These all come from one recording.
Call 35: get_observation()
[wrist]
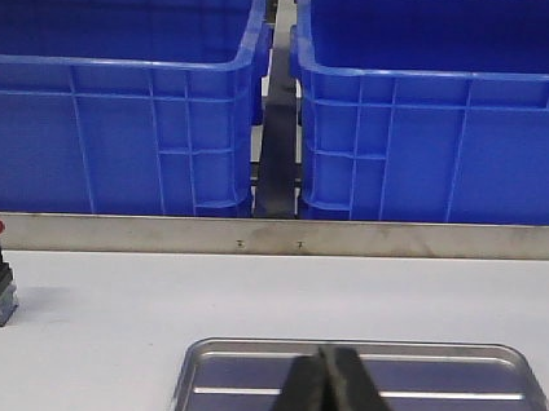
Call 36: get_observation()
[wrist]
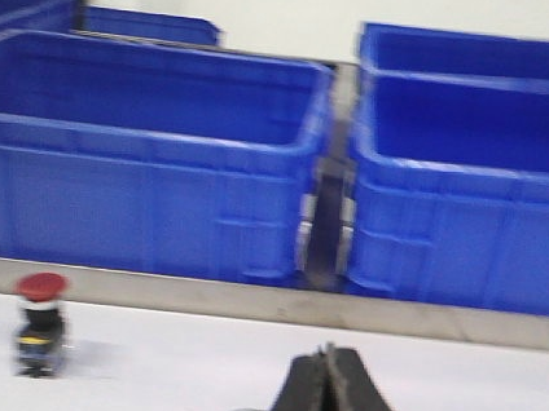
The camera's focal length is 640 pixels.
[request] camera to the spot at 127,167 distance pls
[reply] 586 millimetres
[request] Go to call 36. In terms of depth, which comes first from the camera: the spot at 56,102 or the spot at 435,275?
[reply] the spot at 435,275
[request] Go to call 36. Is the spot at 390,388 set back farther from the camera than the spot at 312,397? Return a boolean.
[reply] true
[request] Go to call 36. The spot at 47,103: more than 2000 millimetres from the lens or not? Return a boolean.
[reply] false
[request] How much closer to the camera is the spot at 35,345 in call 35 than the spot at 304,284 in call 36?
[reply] 153 millimetres
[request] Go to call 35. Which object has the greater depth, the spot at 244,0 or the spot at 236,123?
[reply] the spot at 244,0
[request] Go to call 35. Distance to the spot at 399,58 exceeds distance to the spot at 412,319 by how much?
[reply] 332 millimetres
